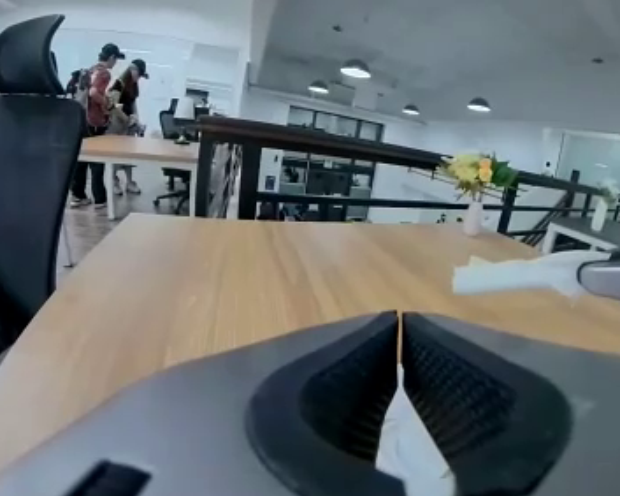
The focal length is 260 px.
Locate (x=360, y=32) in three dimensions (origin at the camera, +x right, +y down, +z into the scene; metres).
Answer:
(0.728, -4.052, 3.950)

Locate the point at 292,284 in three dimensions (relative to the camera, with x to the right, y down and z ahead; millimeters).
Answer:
(-31, 62, 482)

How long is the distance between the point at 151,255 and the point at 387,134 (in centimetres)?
708.1

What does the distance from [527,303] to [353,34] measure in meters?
5.567

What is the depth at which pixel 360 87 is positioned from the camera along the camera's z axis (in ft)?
18.101

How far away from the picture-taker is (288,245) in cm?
63.1

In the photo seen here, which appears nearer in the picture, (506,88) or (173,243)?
(173,243)

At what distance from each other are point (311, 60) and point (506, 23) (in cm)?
454.3

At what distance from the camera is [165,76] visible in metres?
4.091

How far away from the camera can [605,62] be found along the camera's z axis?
1917 mm

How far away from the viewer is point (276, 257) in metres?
0.566

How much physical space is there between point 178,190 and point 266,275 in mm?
3186

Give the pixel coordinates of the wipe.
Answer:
(513,278)

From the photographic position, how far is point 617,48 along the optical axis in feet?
4.911

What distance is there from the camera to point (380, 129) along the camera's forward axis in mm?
6478

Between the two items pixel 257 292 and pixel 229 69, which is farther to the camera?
pixel 229 69

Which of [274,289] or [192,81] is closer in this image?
[274,289]

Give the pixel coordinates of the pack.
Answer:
(420,482)

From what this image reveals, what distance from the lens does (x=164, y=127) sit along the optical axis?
2.547 meters
